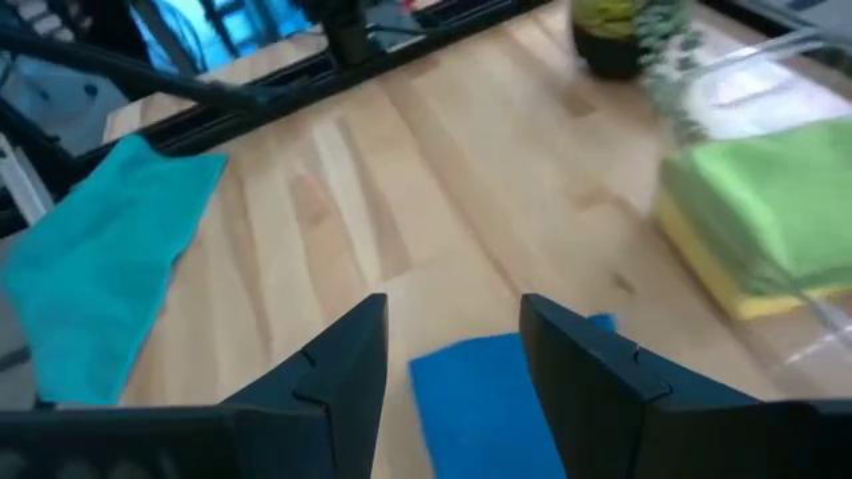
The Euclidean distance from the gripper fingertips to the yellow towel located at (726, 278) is 23.0 cm.
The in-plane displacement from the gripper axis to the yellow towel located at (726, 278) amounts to 17.3 cm right and 5.9 cm down.
